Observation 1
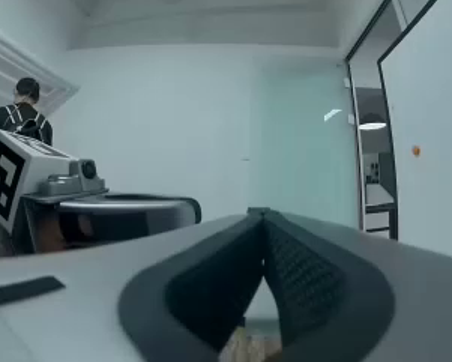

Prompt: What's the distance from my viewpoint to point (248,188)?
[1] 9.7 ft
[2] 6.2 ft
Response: 2

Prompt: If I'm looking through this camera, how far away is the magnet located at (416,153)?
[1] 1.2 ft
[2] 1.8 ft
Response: 2

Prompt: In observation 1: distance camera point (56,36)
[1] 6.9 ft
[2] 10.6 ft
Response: 1

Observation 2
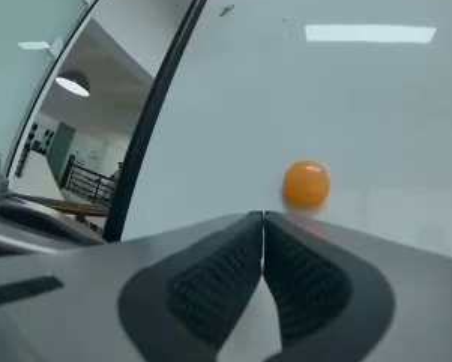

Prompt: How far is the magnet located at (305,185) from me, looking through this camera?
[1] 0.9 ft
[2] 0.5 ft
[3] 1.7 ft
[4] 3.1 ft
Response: 2

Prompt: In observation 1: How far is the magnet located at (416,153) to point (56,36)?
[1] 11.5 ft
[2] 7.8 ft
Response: 1

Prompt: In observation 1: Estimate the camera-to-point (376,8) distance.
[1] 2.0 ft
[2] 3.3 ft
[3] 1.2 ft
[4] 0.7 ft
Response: 2

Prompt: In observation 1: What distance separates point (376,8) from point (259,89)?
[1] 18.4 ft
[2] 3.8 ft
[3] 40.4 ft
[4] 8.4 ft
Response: 2

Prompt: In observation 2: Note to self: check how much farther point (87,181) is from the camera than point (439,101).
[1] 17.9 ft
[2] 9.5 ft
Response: 1

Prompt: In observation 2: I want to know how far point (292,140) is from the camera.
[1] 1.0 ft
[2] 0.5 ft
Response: 2

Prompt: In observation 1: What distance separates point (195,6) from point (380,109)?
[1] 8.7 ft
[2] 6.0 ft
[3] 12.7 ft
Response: 3

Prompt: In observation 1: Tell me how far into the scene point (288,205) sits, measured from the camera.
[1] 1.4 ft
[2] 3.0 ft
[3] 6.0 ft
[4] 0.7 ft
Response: 3

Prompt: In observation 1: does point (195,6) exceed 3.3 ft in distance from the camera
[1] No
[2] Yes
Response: 2

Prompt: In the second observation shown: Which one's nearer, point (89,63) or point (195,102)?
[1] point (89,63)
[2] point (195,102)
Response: 2

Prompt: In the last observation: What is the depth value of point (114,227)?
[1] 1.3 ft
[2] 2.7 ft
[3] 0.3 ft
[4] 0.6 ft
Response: 4

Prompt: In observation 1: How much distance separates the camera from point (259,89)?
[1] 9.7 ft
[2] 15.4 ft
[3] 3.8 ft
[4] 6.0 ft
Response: 4

